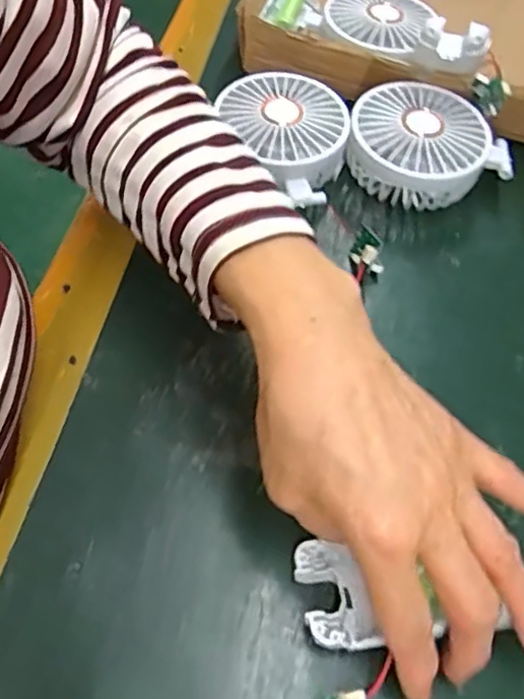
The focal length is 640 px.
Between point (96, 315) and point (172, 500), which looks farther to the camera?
point (96, 315)

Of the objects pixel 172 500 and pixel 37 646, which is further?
pixel 172 500

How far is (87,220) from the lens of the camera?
38.7cm

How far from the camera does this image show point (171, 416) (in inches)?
13.32

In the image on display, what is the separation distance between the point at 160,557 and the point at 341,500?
10.9 cm

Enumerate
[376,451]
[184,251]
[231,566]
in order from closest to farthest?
[376,451], [184,251], [231,566]

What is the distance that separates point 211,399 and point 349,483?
12.2cm

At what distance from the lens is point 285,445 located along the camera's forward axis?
0.817 feet

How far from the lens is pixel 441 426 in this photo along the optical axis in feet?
0.868

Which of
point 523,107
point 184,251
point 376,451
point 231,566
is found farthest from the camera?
point 523,107

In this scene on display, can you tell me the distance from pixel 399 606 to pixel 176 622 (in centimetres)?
10.0

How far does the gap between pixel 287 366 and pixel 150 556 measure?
12.3 centimetres

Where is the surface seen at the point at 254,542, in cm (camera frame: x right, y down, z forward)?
(-0.4, 8.4, 31.6)

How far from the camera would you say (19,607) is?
29.3 centimetres

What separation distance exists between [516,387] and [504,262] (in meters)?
0.086

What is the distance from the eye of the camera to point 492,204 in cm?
42.7

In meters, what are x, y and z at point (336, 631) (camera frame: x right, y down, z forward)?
(0.028, 0.108, 0.285)

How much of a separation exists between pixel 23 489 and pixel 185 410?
3.33 inches

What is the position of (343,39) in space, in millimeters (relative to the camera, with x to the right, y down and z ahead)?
(59, -221, 429)

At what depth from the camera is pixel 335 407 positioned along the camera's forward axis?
0.237 meters

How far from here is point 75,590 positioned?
11.74 inches

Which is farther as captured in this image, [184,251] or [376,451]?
[184,251]

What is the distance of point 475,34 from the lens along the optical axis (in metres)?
0.371
